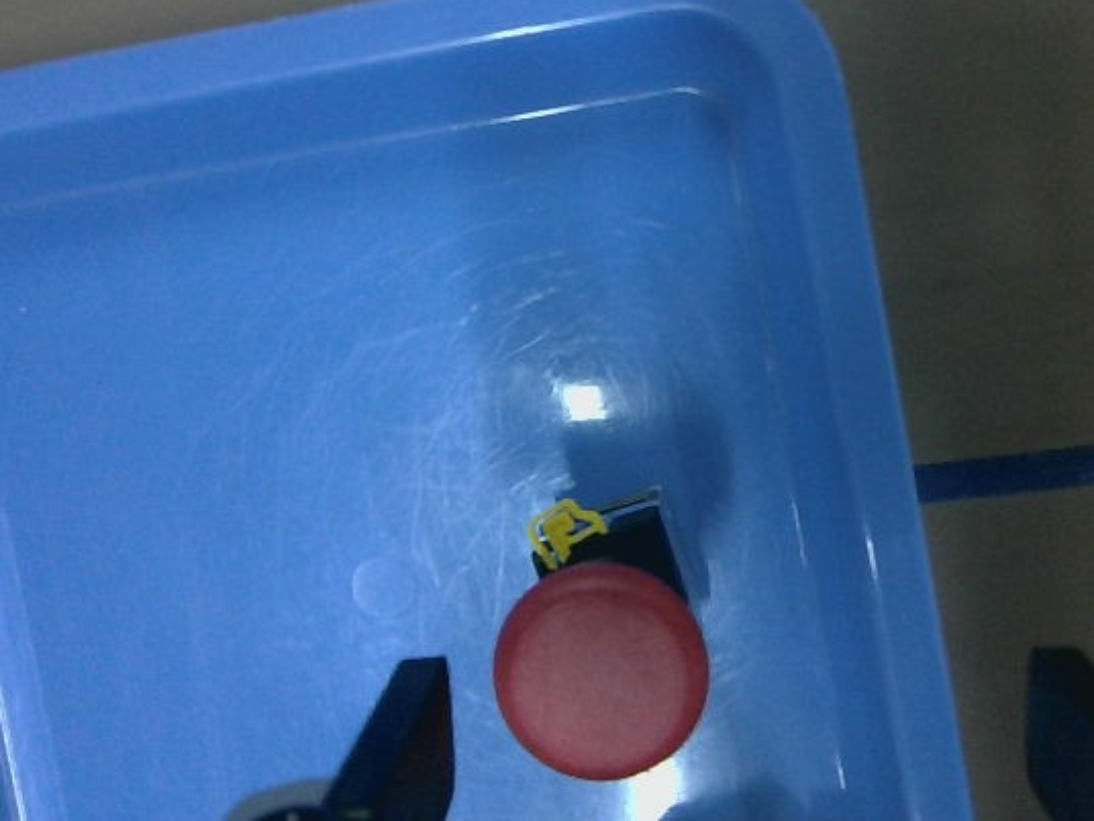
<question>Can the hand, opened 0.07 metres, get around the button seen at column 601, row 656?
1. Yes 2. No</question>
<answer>1</answer>
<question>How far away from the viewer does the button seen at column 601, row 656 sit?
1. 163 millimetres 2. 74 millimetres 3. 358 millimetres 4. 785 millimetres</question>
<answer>1</answer>
